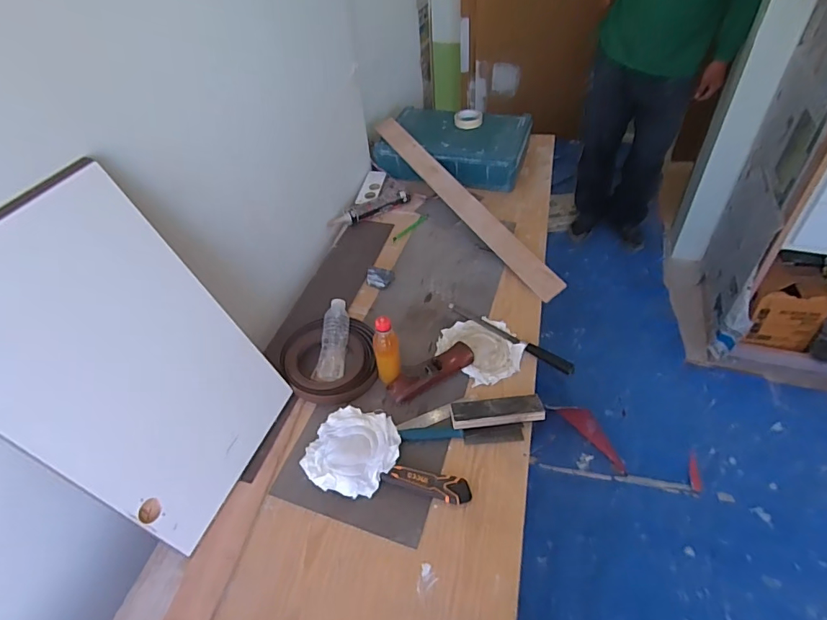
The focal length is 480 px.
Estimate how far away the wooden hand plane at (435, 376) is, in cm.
101.3
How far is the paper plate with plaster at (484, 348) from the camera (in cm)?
107.2
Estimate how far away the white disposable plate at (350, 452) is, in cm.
89.0
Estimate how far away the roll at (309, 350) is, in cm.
104.5
